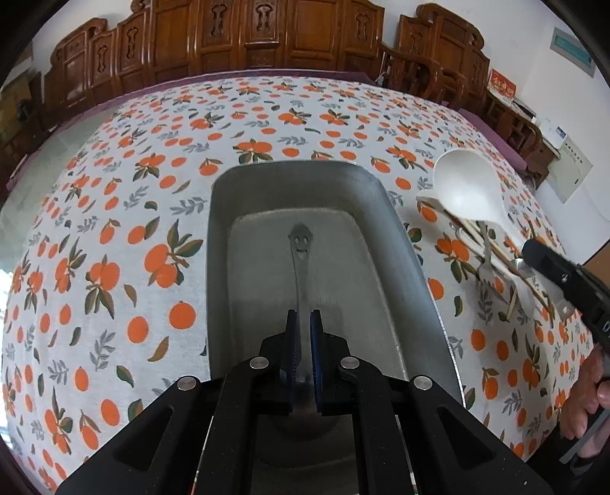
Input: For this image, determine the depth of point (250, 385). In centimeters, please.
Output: 6.7
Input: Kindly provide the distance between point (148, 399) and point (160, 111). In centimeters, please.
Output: 47.6
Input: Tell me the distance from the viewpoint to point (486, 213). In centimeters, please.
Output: 14.0
